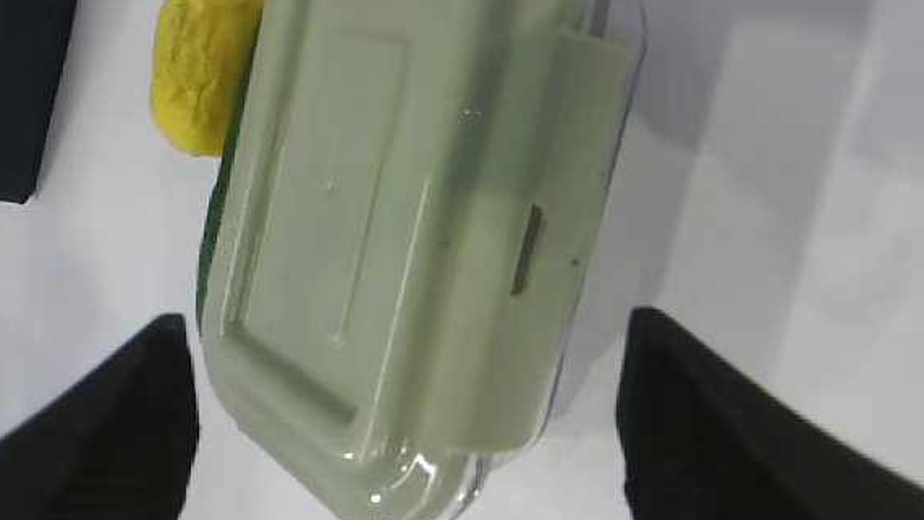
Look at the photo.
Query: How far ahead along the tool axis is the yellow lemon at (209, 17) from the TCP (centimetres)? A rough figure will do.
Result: Around 18 centimetres.
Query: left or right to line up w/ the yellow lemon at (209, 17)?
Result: Left.
